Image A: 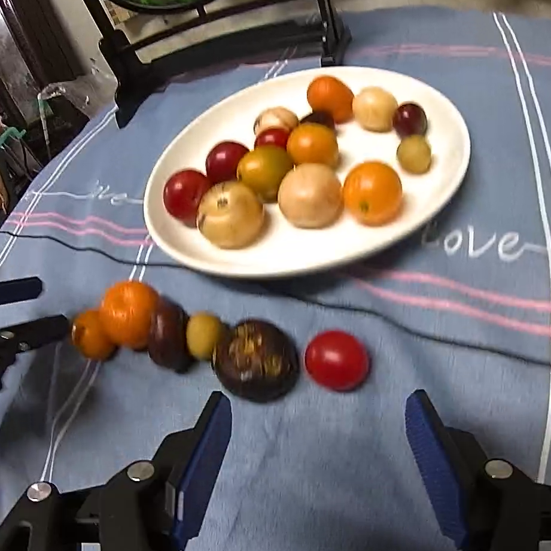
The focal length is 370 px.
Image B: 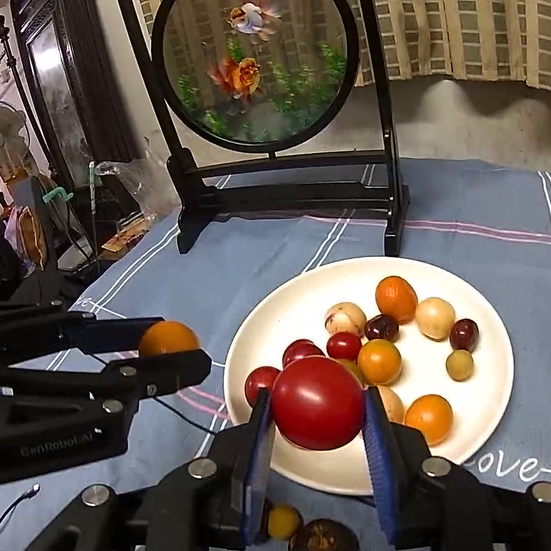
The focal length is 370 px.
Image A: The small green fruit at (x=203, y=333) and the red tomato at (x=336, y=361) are 8.1 cm apart.
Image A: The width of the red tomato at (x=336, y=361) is 3.3 cm.
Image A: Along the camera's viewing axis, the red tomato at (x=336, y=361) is 17.1 cm out.
